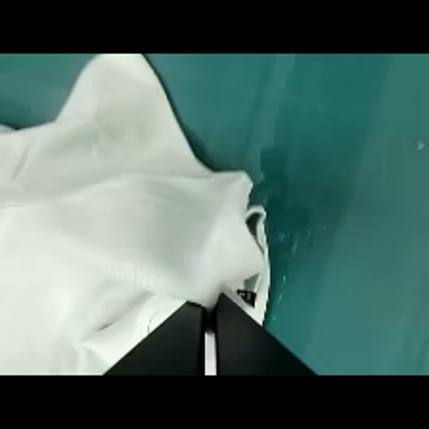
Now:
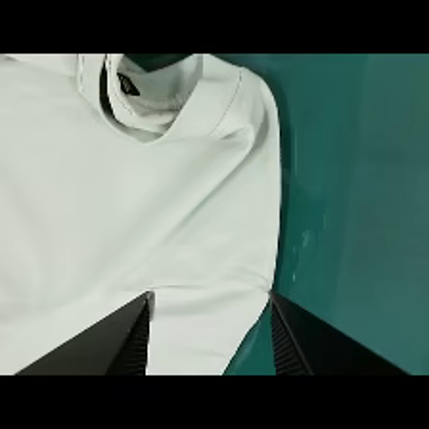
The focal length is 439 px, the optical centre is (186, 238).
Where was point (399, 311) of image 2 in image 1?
out of view
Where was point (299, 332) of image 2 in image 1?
on the gripper
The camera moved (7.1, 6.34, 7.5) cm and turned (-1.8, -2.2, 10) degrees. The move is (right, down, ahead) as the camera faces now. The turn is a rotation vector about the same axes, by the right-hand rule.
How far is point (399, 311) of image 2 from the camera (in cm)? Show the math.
Same point in image 1: out of view, so can't triangulate
Depth by eye ~ 32.7 cm
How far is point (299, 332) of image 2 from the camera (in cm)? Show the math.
Same point in image 1: it moves with the camera, so can't triangulate
Depth by eye ~ 13.3 cm
